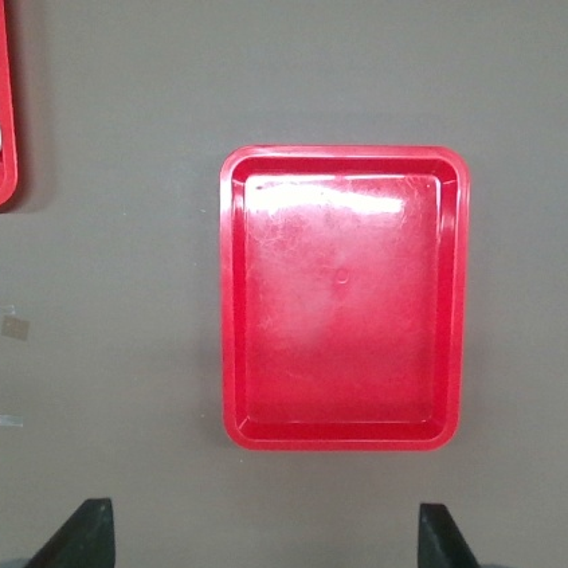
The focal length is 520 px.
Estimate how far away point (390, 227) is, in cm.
58.1
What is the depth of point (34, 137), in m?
0.56
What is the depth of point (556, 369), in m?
0.61
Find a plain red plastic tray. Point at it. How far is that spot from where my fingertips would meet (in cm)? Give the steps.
Where the fingertips would meet: pixel (271, 513), depth ≈ 16.4 cm
Plain red plastic tray: pixel (345, 235), depth ≈ 58.3 cm
Ahead = object depth - fingertip depth = 58.3 - 16.4 = 41.9 cm
Right of the fingertips ≈ 5.6 cm
Down from the fingertips ≈ -15.9 cm
Straight-line distance = √(ahead² + right² + down²) = √(41.9² + 5.6² + (-15.9)²) = 45.2 cm
